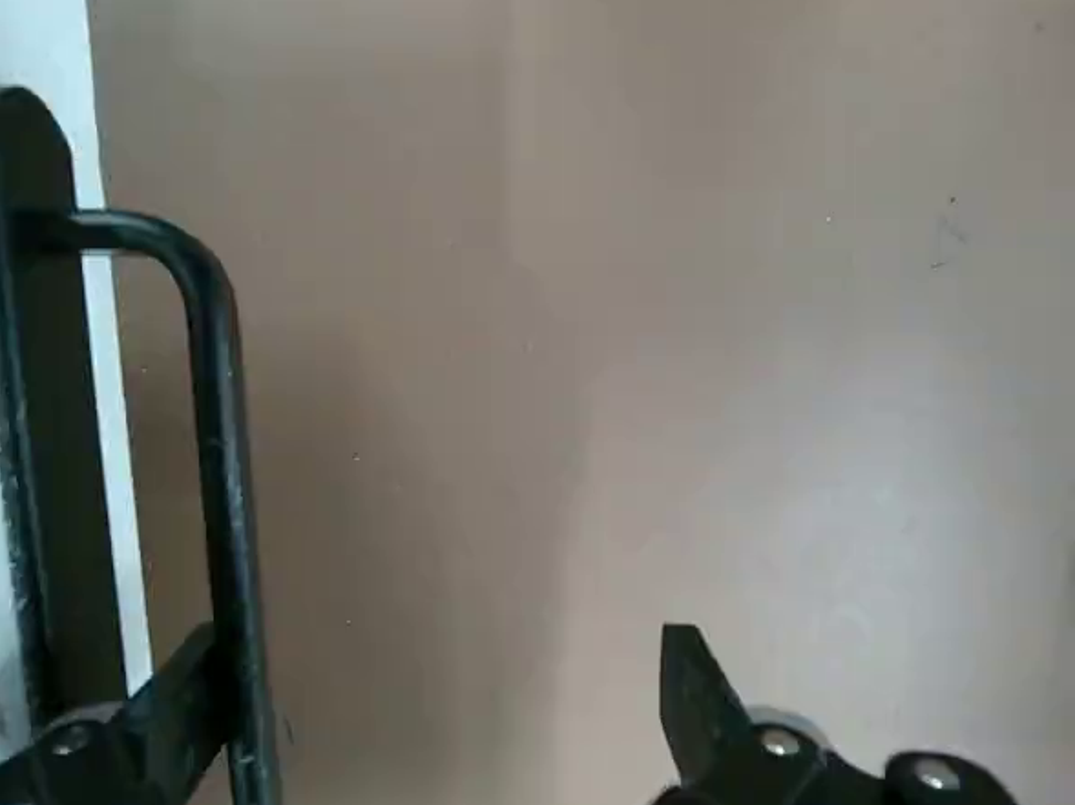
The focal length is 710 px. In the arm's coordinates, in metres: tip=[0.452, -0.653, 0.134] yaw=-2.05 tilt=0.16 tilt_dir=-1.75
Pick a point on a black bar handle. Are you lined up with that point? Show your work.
Black bar handle: at (108, 230)
Where the gripper would land: (429, 506)
Gap right in the picture ≈ -0.061 m
Gap up in the picture ≈ 0.082 m
Picture right, in the arm's axes = (cos(yaw), sin(yaw)) = (cos(-2.05), sin(-2.05)) = (-0.461, -0.887)
Picture up, in the arm's axes = (-sin(yaw), cos(yaw)) = (0.887, -0.461)
Move = gap right × picture right + gap up × picture up = -0.061 × (-0.461, -0.887) + 0.082 × (0.887, -0.461) = (0.101, 0.016) m
Target = tip + move = (0.452, -0.653) + (0.101, 0.016) = (0.553, -0.637) m
Length of the move = √(0.101² + 0.016²) = 0.102 m
Lined up (within 0.02 m)? 0.102 ≥ 0.02, so no
